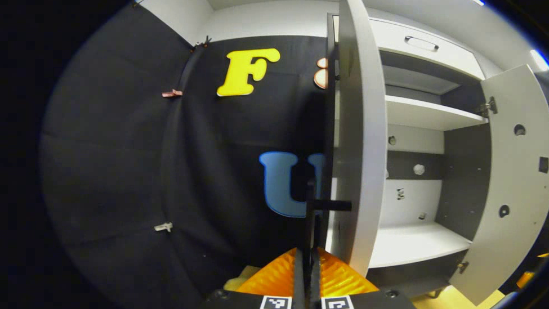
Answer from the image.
What's the camera's distance to point (273, 144)? A rough figure will do.
64 cm or so.

Pick the farther one: point (171, 159) or point (260, 245).
Point (171, 159), I'd say.

When you look at this photo, can you tell me which of the two, point (373, 124) or point (242, 128), is positioned farther away from the camera that took it?
Point (242, 128) is farther.

what's the real distance point (373, 124) to point (171, 159)
A rough figure will do.
Looks like 85 cm.

What distance separates point (190, 81) from the camera? A rough figure will do.
Roughly 76 cm.

